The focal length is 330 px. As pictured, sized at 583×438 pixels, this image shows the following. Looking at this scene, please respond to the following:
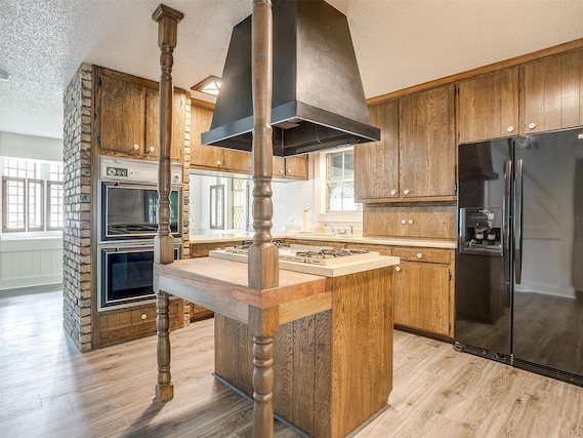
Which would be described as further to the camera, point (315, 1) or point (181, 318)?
point (181, 318)

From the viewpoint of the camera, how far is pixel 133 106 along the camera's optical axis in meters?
3.09

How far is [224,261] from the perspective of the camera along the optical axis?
7.14ft

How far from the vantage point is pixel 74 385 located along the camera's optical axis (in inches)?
88.9

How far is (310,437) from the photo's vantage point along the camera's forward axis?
174cm

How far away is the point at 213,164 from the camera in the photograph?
388cm

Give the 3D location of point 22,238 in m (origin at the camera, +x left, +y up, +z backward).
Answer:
(4.35, -0.32, -5.29)

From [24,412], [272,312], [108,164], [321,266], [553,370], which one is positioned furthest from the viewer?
[108,164]

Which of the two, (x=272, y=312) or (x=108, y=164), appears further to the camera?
(x=108, y=164)

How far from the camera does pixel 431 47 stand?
2620 mm

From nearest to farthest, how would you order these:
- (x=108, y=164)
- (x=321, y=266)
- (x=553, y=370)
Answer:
(x=321, y=266) < (x=553, y=370) < (x=108, y=164)

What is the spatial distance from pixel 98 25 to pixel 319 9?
4.99 ft

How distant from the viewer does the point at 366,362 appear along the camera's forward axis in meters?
1.83

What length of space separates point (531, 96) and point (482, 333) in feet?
6.59

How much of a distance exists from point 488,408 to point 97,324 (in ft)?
9.97

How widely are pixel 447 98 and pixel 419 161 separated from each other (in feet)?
2.11

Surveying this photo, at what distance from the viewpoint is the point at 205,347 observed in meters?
2.93

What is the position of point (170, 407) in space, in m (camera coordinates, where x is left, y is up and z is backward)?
(0.74, -1.15, -2.01)

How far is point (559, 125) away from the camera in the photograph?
2648 mm

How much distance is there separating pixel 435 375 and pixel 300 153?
198 centimetres

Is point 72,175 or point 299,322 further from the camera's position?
point 72,175

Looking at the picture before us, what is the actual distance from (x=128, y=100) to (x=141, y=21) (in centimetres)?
99

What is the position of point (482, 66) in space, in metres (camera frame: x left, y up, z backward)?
(-1.68, 1.35, -2.96)
